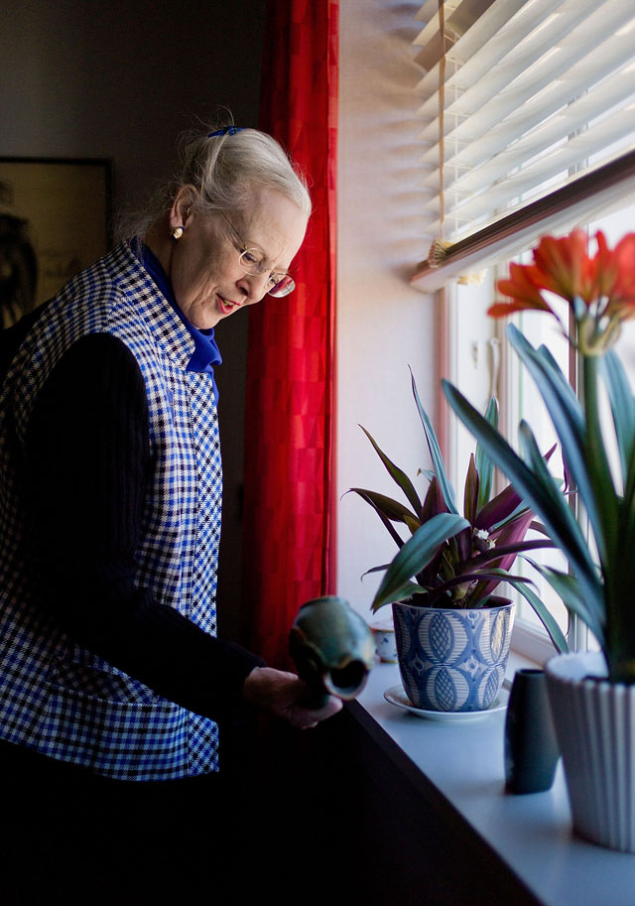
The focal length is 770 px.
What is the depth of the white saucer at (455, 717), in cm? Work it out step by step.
Endpoints: (384, 700), (508, 700)
Physical span ≈ 17.0 cm
Span in pixels = 508 − 384 = 124 px
Depth = focal length × physical span / span in pixels = 770 × 17.0 / 124 = 105.6 cm
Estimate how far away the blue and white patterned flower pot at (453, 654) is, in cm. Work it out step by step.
Endpoints: (396, 653), (509, 653)
Physical span ≈ 15.0 cm
Span in pixels = 509 − 396 = 113 px
Depth = focal length × physical span / span in pixels = 770 × 15.0 / 113 = 102.2 cm
